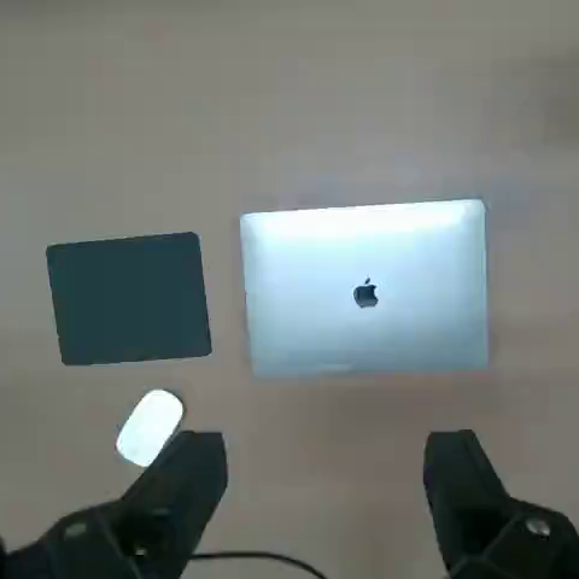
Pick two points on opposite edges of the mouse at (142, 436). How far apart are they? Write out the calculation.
Actual size: about 11.3 cm
Opposite edges: (125, 459), (174, 394)
Size in pixels = sqrt((174 - 125)^2 + (459 - 394)^2) = 81 px
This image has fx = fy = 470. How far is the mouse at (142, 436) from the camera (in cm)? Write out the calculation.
Depth = focal length * actual size / size in pixels = 470 * 11.3 / 81 = 65.6 cm
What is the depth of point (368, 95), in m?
0.58
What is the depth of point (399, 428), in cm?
61.7
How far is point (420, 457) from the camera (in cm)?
61.9
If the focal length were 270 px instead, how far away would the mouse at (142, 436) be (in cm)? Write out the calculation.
Depth = focal length * actual size / size in pixels = 270 * 11.3 / 81 = 37.7 cm
